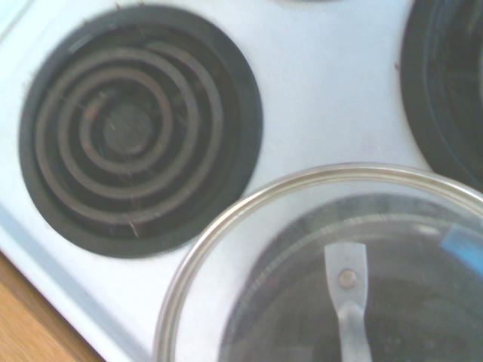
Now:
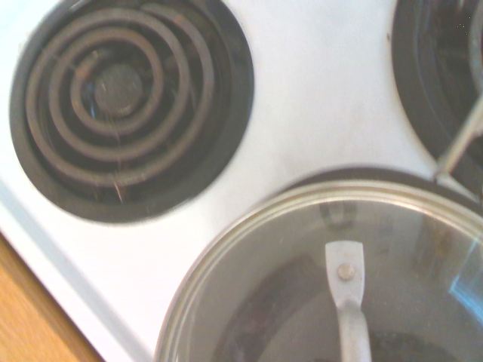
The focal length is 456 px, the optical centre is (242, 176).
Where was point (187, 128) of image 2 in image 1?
[199, 166]
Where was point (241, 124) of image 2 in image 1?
[252, 159]
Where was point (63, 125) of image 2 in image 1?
[74, 167]
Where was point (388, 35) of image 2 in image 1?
[396, 65]
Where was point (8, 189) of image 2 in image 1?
[24, 232]
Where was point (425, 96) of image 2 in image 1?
[435, 126]
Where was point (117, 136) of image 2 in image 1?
[129, 176]
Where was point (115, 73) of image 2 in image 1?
[123, 112]
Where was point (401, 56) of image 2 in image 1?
[410, 86]
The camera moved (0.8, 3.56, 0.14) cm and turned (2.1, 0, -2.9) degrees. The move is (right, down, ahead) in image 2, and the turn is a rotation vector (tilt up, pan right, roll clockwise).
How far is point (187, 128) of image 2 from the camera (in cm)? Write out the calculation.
In image 1: (199, 166)
Lens distortion: small
With the camera's turn undone = (199, 166) rotated by (-2.1, 0, 2.9) degrees = (199, 181)
Shift in y = 181 - 128 = 53 px
Pixels from centre = 181 - 176 = 5 px
Depth = (focal length * move down - pixels from centre * move ahead) / shift = (456 * 3.56 - 5 * 0.14) / 53 = (1623.36 - 0.7) / 53 = 1622.66 / 53 = 30.6 cm
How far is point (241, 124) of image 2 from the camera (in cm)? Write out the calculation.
In image 1: (252, 159)
Lens distortion: small
With the camera's turn undone = (252, 159) rotated by (-2.1, 0, 2.9) degrees = (252, 176)
Shift in y = 176 - 124 = 52 px
Pixels from centre = 176 - 176 = 0 px
Depth = (focal length * move down - pixels from centre * move ahead) / shift = (456 * 3.56 - 0 * 0.14) / 52 = (1623.36 - 0) / 52 = 1623.36 / 52 = 31.2 cm
